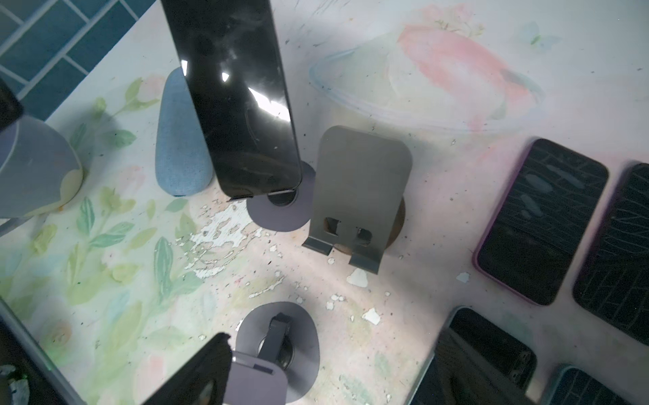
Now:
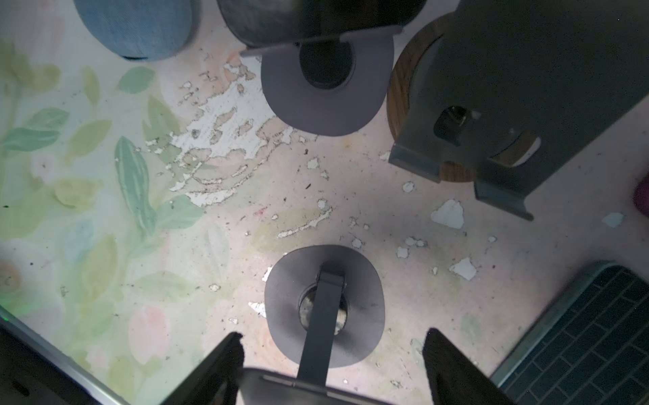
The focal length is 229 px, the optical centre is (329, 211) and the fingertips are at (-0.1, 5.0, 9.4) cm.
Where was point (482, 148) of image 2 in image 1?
[348, 236]
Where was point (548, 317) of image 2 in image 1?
[433, 352]
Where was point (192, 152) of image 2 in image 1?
[202, 244]
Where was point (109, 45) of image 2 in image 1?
[166, 190]
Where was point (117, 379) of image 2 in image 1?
out of view
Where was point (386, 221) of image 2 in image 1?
[318, 283]
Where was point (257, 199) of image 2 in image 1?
[237, 272]
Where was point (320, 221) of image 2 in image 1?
[276, 285]
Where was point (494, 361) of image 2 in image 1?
[403, 393]
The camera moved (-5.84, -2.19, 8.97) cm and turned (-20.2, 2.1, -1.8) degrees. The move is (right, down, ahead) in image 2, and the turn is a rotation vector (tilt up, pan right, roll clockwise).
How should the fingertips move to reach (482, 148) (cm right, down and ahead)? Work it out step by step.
Same point in image 1: (348, 236)
Lens distortion: small
Without the rotation = (348, 236) rotated by (20.2, -2.1, 1.8) degrees = (340, 155)
Parallax in x = 340 - 482 = -142 px
Pixels from centre = 340 - 329 = 11 px
Depth = (focal length * move right - pixels from centre * move ahead) / parallax = (229 * (-5.84) - 11 * 8.97) / (-142) = (-1337.36 - 98.67) / (-142) = -1436.03 / (-142) = 10.1 cm
Right of the camera ~ 6.7 cm
Down from the camera ~ -2.6 cm
Offset = (right, down, depth) - fingertips = (6.7, -2.6, 10.1) - (-0.1, 5.0, 9.4) = (6.8, -7.6, 0.7) cm
Between the fingers? no
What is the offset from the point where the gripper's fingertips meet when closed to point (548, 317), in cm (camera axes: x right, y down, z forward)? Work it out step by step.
Same point in image 1: (433, 352)
Lens distortion: small
Without the rotation = (433, 352) rotated by (20.2, -2.1, 1.8) degrees = (407, 259)
Parallax in x = 407 - 548 = -141 px
Pixels from centre = 407 - 329 = 78 px
Depth = (focal length * move right - pixels from centre * move ahead) / parallax = (229 * (-5.84) - 78 * 8.97) / (-141) = (-1337.36 - 699.66) / (-141) = -2037.02 / (-141) = 14.4 cm
Right of the camera ~ 13.7 cm
Down from the camera ~ 6.3 cm
Offset = (right, down, depth) - fingertips = (13.7, 6.3, 14.4) - (-0.1, 5.0, 9.4) = (13.8, 1.3, 5.0) cm
Between the fingers? no
